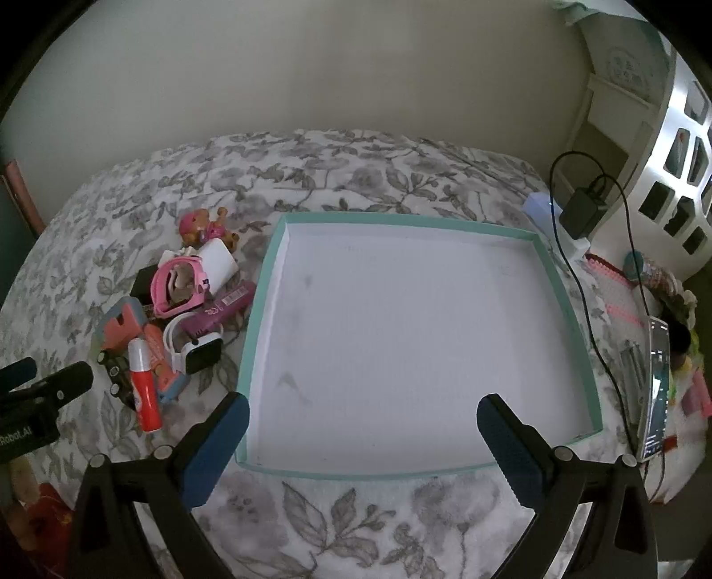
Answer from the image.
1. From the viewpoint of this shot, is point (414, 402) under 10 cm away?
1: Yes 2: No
2
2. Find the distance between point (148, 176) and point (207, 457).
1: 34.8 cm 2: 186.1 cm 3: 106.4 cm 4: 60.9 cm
4
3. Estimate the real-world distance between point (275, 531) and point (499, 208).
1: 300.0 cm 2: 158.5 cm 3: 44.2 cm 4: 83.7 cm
3
